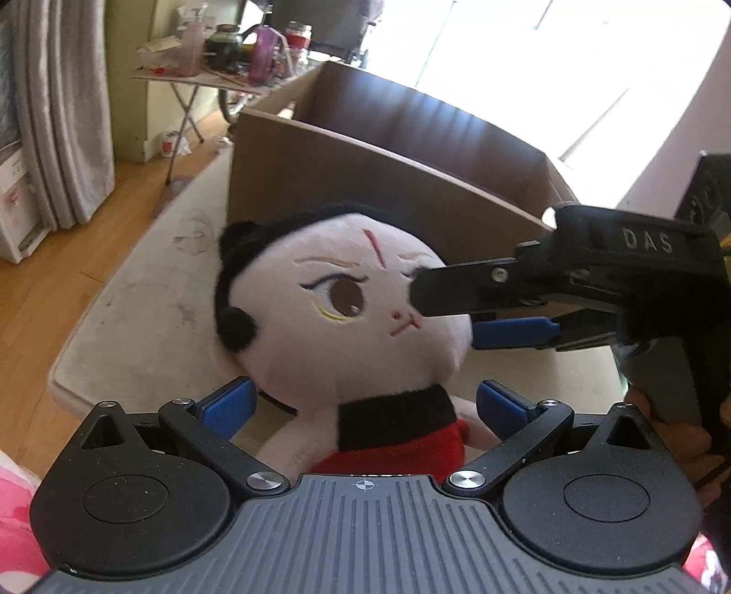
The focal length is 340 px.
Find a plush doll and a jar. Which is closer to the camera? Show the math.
Plush doll: at (315, 316), depth ≈ 14.9 cm
Jar: at (298, 34), depth ≈ 72.8 cm
Compare the depths: 14.9 < 72.8
Answer: plush doll
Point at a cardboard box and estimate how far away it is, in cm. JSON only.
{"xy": [470, 188], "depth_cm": 24.1}
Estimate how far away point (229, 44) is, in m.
0.71
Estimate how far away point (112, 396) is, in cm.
16.6
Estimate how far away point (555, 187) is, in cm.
40.5
